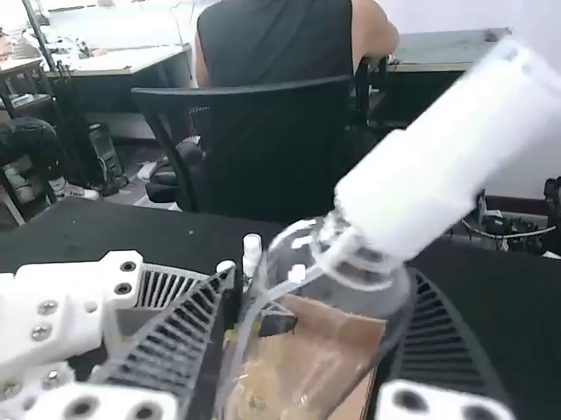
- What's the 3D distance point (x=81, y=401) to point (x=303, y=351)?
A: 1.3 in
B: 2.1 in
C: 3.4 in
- B
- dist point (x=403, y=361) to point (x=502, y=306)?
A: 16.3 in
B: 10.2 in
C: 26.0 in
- A
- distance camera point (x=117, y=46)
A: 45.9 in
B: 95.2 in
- B
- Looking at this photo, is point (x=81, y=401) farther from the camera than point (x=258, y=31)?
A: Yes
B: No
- B
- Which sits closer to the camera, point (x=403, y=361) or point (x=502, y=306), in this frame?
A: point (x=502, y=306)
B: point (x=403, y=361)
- B
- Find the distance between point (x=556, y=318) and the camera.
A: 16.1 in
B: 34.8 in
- A
